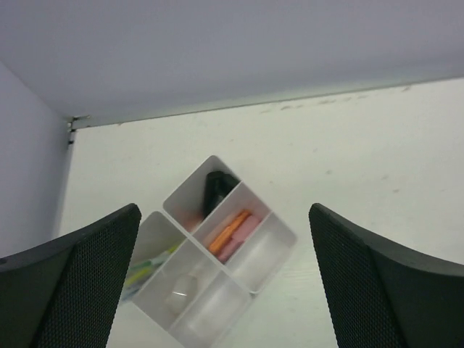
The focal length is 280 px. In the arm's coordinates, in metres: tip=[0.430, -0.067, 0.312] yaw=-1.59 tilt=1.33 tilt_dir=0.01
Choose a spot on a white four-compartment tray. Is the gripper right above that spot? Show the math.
White four-compartment tray: pixel (228, 286)
Going straight down, the gripper lands at: (248, 288)
Offset right in the picture ~ -0.030 m
Offset up in the picture ~ 0.002 m
Picture right, in the arm's axes = (cos(yaw), sin(yaw)) = (cos(-1.59), sin(-1.59)) = (-0.019, -1.000)
Picture up, in the arm's axes = (-sin(yaw), cos(yaw)) = (1.000, -0.019)
Move = offset right * picture right + offset up * picture up = -0.030 * (-0.019, -1.000) + 0.002 * (1.000, -0.019) = (0.003, 0.030) m
Target = tip + move = (0.430, -0.067) + (0.003, 0.030) = (0.433, -0.037) m
Distance to move = sqrt(0.003**2 + 0.030**2) = 0.030 m
Lined up (within 0.02 m)? 0.030 >= 0.02, so no
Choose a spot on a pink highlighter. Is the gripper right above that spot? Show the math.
Pink highlighter: pixel (235, 239)
Going straight down, the gripper lands at: (248, 288)
Offset right in the picture ~ -0.016 m
Offset up in the picture ~ 0.065 m
Picture right, in the arm's axes = (cos(yaw), sin(yaw)) = (cos(-1.59), sin(-1.59)) = (-0.019, -1.000)
Picture up, in the arm's axes = (-sin(yaw), cos(yaw)) = (1.000, -0.019)
Move = offset right * picture right + offset up * picture up = -0.016 * (-0.019, -1.000) + 0.065 * (1.000, -0.019) = (0.065, 0.015) m
Target = tip + move = (0.430, -0.067) + (0.065, 0.015) = (0.495, -0.052) m
Distance to move = sqrt(0.065**2 + 0.015**2) = 0.067 m
Lined up (within 0.02 m)? 0.067 >= 0.02, so no
